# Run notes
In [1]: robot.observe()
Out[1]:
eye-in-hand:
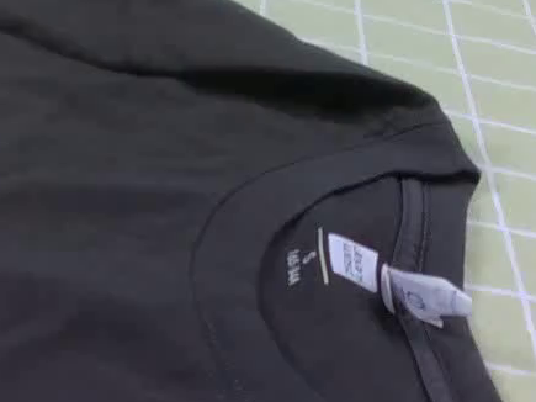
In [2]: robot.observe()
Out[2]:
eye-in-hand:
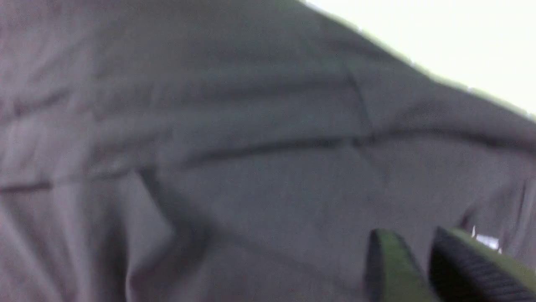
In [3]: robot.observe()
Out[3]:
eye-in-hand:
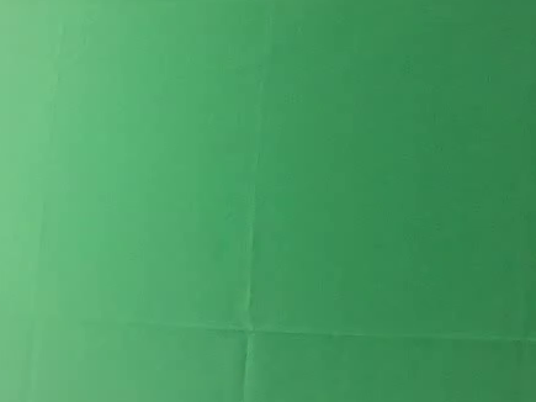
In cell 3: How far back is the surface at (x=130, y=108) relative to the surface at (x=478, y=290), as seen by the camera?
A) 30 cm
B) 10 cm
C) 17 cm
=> B
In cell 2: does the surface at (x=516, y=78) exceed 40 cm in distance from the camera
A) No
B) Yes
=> A
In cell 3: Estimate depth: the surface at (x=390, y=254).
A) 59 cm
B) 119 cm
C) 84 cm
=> A
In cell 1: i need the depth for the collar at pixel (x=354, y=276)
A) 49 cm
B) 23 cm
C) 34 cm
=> C
